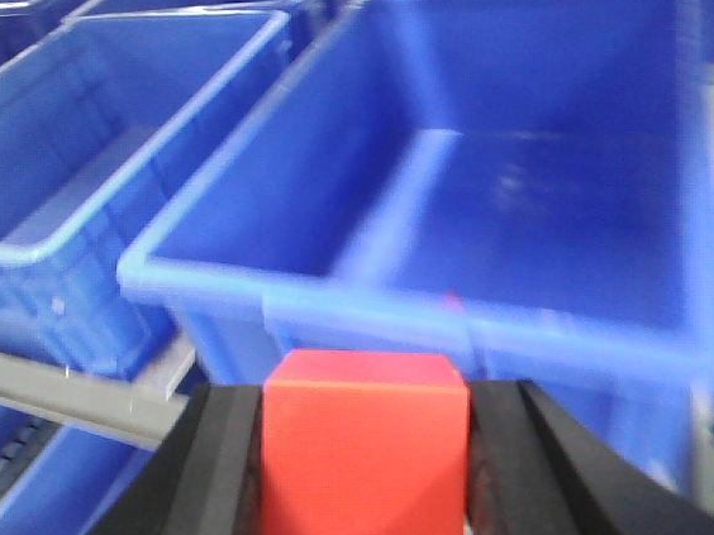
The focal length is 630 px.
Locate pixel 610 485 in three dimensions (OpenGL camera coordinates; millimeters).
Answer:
(32, -28, -81)

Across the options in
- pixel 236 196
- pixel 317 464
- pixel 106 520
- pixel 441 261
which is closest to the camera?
pixel 106 520

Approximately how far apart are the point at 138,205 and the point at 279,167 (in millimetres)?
125

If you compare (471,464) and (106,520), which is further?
(471,464)

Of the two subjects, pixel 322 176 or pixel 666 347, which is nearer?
pixel 666 347

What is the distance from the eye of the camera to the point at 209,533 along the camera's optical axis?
0.073 meters

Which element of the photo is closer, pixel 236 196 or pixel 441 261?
pixel 236 196

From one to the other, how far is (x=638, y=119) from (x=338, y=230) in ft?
1.157

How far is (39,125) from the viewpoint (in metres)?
0.787

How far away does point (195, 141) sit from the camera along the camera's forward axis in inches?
23.30

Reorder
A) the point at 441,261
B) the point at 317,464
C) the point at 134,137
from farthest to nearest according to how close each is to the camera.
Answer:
1. the point at 134,137
2. the point at 441,261
3. the point at 317,464

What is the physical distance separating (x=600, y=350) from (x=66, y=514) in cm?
96.3

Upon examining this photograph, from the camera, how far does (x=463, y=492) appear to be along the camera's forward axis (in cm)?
11.1

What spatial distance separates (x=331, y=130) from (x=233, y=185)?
181 mm

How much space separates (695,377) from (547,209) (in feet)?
1.189

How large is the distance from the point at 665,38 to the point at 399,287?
1.205 feet

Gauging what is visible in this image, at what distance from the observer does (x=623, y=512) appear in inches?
2.96

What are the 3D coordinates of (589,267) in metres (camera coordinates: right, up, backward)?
(0.210, 0.000, -0.566)

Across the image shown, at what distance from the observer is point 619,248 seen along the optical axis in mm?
577

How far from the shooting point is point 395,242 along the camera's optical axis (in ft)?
2.097

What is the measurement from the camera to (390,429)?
0.103m

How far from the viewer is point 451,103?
75.6 cm

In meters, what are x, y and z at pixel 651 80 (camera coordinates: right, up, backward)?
(0.309, 0.197, -0.656)
